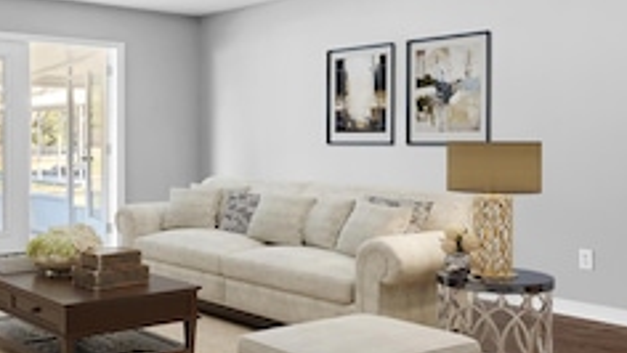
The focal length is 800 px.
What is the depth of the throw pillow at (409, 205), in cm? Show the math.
Endpoints: (366, 198), (434, 206)
Real size: about 39.1 cm
Apparent size = sqrt((434 - 366)^2 + (206 - 198)^2) = 68 px
Distance = focal length * real size / apparent size = 800 * 39.1 / 68 = 460.0 cm
